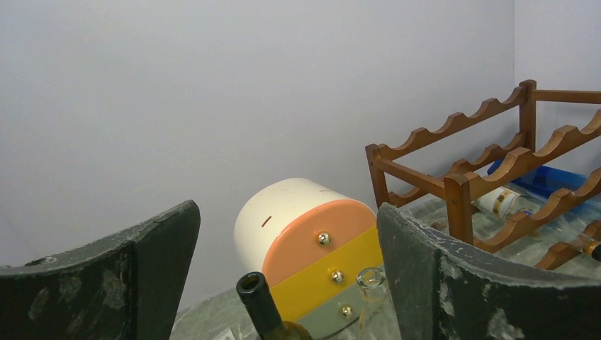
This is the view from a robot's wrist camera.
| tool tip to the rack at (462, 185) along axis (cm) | 15.3 |
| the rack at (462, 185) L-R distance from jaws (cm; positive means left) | -21.2 |
